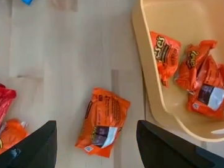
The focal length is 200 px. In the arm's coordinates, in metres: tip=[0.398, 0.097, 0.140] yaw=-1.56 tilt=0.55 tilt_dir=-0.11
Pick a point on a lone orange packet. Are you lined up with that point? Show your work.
Lone orange packet: at (102, 121)
Spot straight below the gripper: (84, 133)
Gap right in the image ≈ 0.020 m
Gap up in the image ≈ 0.013 m
Image right, in the arm's axes = (cos(yaw), sin(yaw)) = (cos(-1.56), sin(-1.56)) = (0.011, -1.000)
Image up, in the arm's axes = (-sin(yaw), cos(yaw)) = (1.000, 0.011)
Move = gap right · image right + gap up · image up = 0.020 · (0.011, -1.000) + 0.013 · (1.000, 0.011) = (0.013, -0.020) m
Goal = tip + move = (0.398, 0.097) + (0.013, -0.020) = (0.411, 0.077) m
Length of the move = √(0.013² + (-0.020)²) = 0.024 m
Lined up (within 0.02 m)? 0.024 ≥ 0.02, so no
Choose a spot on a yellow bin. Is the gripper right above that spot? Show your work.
Yellow bin: at (208, 24)
Spot straight below the gripper: (84, 133)
Gap right in the image ≈ 0.183 m
Gap up in the image ≈ 0.156 m
Image right, in the arm's axes = (cos(yaw), sin(yaw)) = (cos(-1.56), sin(-1.56)) = (0.011, -1.000)
Image up, in the arm's axes = (-sin(yaw), cos(yaw)) = (1.000, 0.011)
Move = gap right · image right + gap up · image up = 0.183 · (0.011, -1.000) + 0.156 · (1.000, 0.011) = (0.158, -0.181) m
Goal = tip + move = (0.398, 0.097) + (0.158, -0.181) = (0.556, -0.084) m
Length of the move = √(0.158² + (-0.181)²) = 0.240 m
Lined up (within 0.02 m)? 0.240 ≥ 0.02, so no
